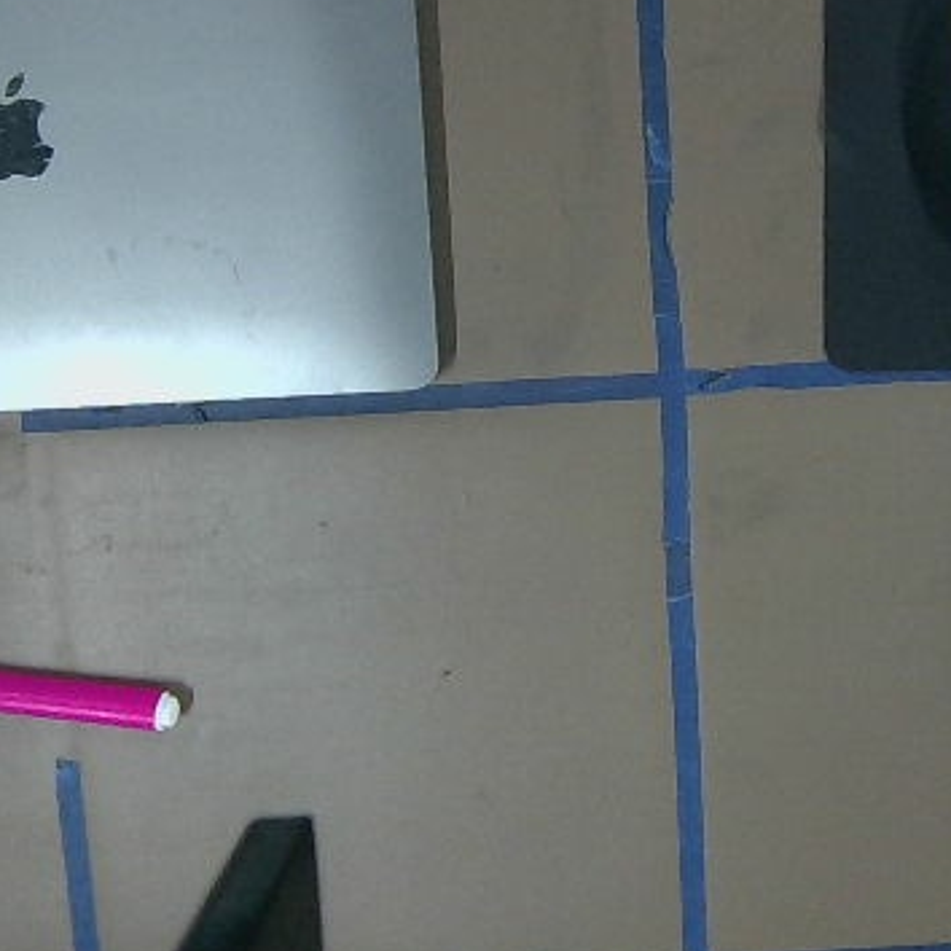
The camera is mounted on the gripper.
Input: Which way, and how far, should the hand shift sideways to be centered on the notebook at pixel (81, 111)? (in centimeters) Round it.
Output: Estimate: 20 cm to the left.
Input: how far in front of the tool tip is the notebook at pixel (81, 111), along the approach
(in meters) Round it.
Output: 0.31 m ahead.
